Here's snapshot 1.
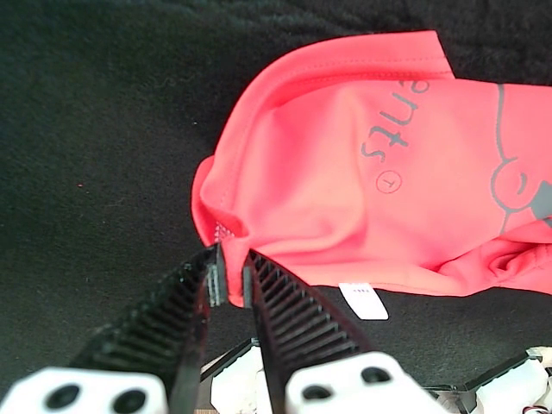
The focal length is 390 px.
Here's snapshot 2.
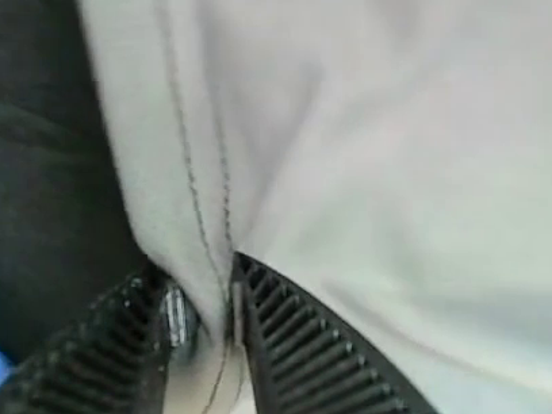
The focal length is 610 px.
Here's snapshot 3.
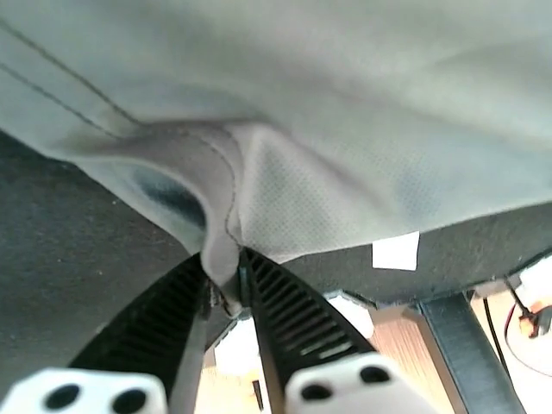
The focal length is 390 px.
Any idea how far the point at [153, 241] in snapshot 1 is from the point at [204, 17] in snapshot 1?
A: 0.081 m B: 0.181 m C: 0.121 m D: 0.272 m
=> C
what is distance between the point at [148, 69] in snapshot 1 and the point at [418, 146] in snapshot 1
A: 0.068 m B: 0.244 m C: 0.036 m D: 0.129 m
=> D
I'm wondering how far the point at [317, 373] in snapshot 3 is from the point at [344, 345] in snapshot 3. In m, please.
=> 0.012 m
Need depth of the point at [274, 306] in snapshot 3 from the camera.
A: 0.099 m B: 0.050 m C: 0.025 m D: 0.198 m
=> A
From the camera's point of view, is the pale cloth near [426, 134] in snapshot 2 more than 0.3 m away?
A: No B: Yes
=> A
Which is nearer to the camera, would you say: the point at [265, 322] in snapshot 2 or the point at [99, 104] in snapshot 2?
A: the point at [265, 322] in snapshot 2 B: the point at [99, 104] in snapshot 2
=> A
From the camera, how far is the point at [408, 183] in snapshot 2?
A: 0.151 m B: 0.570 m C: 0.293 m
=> A
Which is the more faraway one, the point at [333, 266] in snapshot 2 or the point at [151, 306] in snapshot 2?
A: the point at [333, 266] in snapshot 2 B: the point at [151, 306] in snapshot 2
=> A
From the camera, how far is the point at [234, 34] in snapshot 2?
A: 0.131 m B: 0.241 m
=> A
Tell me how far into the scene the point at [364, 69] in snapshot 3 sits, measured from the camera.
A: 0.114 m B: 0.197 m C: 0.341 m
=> A
